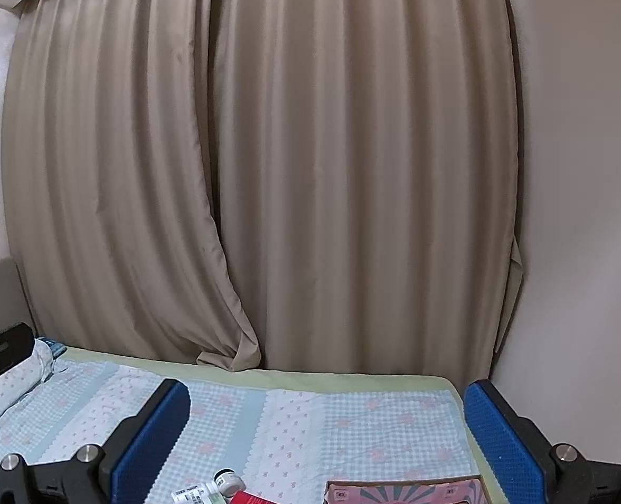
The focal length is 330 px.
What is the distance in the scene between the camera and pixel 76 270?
3.543ft

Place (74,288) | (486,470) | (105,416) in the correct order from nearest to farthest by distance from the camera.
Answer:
(486,470) < (105,416) < (74,288)

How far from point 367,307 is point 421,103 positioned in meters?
0.63

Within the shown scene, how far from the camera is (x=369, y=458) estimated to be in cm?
64.6

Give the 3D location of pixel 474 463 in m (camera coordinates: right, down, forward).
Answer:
(0.389, 0.493, 0.577)

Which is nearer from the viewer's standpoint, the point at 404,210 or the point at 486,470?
the point at 486,470

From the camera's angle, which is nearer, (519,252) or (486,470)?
(486,470)

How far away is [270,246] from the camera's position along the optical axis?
0.96 m

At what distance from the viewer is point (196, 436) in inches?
28.03

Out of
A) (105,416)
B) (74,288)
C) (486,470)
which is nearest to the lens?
(486,470)

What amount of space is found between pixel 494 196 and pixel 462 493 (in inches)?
28.71

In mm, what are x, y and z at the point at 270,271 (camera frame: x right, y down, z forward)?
(-123, 58, 984)

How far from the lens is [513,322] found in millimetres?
843

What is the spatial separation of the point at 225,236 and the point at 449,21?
0.89 metres

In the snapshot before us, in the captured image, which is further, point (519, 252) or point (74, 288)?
point (74, 288)

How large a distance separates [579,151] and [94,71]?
1464 mm

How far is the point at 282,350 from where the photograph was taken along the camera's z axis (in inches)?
41.38

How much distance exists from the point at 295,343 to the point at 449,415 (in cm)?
54.5

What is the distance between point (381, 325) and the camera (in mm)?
1006

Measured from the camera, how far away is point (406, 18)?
0.65 m

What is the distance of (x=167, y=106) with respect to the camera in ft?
2.77

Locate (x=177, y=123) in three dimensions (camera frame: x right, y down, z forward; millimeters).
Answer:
(-394, -387, 853)

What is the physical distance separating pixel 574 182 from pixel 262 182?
2.692ft
